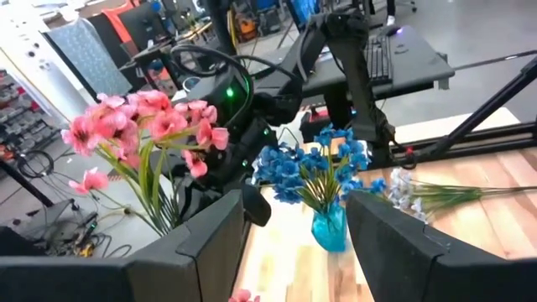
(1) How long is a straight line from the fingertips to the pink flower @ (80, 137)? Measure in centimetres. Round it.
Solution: 20
